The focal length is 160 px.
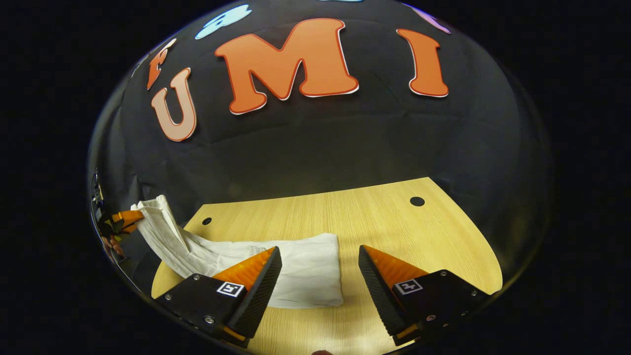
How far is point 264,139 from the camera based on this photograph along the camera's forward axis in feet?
1.540

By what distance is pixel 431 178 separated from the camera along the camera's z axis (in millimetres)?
574

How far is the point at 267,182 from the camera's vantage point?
60.8cm

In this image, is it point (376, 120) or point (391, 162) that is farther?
point (391, 162)

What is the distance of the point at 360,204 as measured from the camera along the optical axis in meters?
0.539

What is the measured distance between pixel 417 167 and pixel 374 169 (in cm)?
19.5

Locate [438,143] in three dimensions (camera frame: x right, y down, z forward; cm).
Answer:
(45.8, -16.4, 45.1)

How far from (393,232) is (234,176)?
61.6 centimetres

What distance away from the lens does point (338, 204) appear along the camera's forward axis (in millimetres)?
565

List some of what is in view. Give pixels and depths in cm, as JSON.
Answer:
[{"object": "trousers", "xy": [305, 266], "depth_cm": 31.0}, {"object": "table", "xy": [395, 217], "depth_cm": 44.3}]

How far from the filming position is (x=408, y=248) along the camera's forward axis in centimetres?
32.7

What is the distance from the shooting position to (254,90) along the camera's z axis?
348mm

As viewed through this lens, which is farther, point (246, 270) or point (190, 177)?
point (190, 177)

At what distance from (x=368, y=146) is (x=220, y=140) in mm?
507

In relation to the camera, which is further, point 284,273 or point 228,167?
point 228,167

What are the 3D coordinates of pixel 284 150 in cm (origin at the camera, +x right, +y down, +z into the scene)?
(-10.5, -11.5, 50.3)

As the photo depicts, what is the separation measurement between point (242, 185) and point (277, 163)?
215 millimetres

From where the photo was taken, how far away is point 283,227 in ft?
1.660
